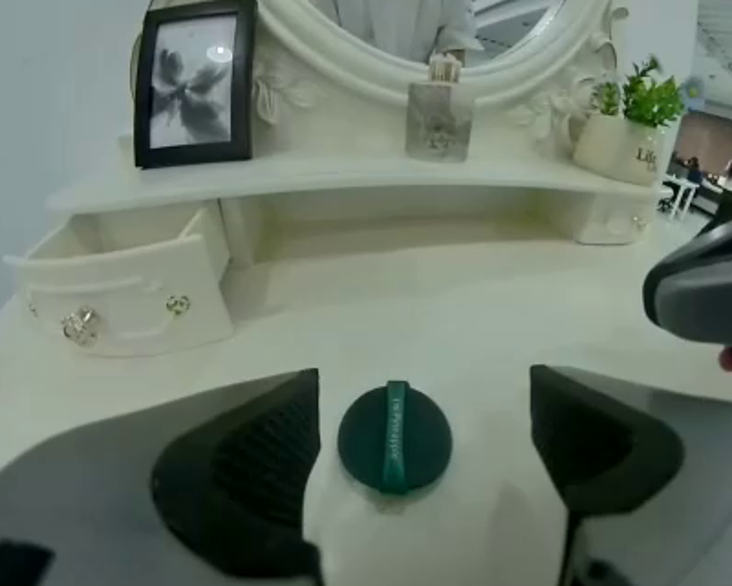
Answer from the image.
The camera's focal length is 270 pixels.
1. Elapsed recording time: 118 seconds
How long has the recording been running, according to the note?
118 seconds
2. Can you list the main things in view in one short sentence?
A white dressing table with a mirror, a framed flower picture, a bottle, a potted plant, an open drawer, a round dark green object and gripper jaws are in view.
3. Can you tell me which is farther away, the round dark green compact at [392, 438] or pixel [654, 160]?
pixel [654, 160]
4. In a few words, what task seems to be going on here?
Picking up a round green object, perhaps to put it in the drawer.
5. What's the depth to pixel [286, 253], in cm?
29.1
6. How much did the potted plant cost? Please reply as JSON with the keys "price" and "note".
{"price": null, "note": "The photo can't show what the plant cost."}
